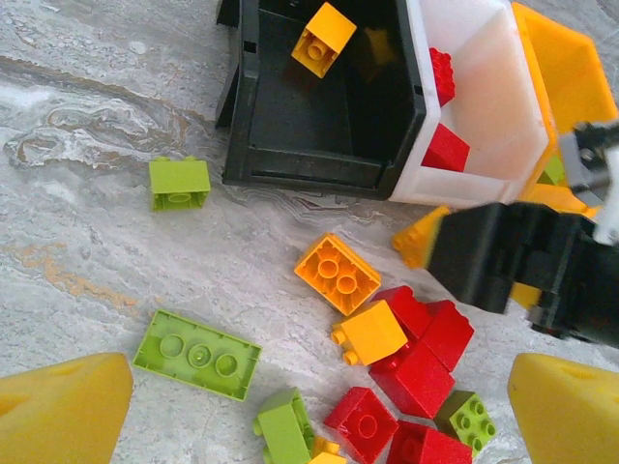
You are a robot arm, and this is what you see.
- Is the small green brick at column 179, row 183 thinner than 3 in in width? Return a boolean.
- True
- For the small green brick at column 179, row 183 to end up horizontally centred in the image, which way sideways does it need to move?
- Right.
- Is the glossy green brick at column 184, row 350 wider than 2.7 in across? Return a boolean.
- False
